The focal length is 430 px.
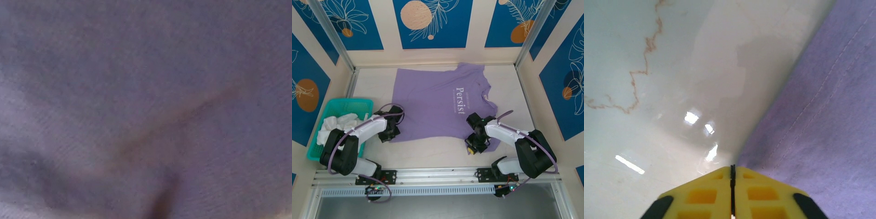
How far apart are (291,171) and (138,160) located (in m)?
0.03

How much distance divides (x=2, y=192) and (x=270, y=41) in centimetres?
5.1

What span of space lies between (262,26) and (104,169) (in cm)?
3.5

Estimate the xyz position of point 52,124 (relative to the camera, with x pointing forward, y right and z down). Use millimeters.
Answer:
(67, -14, 2)

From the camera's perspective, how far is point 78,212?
7.7 centimetres

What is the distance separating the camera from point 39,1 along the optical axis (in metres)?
0.06

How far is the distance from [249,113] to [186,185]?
0.02m

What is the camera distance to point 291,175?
65 millimetres

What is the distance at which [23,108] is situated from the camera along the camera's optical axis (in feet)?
0.22

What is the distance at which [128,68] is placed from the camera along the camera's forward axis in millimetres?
60

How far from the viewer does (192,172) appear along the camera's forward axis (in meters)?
0.07

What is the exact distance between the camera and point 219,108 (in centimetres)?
6.4

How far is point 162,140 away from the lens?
0.223ft

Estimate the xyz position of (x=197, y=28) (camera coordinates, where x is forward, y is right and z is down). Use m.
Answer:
(0.057, 0.007, -0.011)

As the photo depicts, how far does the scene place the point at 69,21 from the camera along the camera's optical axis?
0.188ft

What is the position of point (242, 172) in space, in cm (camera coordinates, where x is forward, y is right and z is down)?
(6.6, 1.5, 1.0)

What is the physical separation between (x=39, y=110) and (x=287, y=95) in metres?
0.04

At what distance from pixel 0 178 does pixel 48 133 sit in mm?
13
